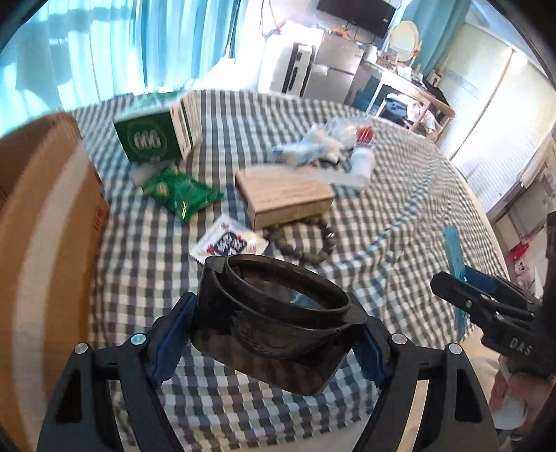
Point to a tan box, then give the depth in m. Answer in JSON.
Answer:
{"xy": [286, 197], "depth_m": 0.238}

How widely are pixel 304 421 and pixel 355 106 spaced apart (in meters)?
2.30

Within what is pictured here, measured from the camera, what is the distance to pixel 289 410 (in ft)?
0.47

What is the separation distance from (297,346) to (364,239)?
0.23m

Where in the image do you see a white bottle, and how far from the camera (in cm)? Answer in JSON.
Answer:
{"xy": [357, 161], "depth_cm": 31.2}

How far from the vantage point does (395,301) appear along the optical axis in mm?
236

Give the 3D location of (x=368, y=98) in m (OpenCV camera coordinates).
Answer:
(0.833, -1.173, 1.628)

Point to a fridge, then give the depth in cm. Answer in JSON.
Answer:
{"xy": [332, 69], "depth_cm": 132.8}

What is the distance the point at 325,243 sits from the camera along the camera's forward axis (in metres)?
0.26

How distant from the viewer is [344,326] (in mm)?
80

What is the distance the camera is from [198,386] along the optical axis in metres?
0.14

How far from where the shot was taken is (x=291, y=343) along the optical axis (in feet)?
0.24

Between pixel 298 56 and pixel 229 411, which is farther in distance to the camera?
pixel 298 56

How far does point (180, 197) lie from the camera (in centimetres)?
22.4

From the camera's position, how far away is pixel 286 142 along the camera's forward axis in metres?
0.34

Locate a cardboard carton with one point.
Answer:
[39,222]

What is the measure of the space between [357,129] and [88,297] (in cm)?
44.7

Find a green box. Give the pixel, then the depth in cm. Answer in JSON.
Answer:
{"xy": [152, 135], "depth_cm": 21.0}

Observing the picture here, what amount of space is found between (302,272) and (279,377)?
0.169 feet

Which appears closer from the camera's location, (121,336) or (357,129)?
(121,336)

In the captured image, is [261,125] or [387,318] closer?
[387,318]

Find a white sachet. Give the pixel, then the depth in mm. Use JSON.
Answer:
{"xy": [228, 243], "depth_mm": 228}

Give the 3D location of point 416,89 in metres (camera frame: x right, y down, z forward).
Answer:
(1.271, -1.254, 1.385)
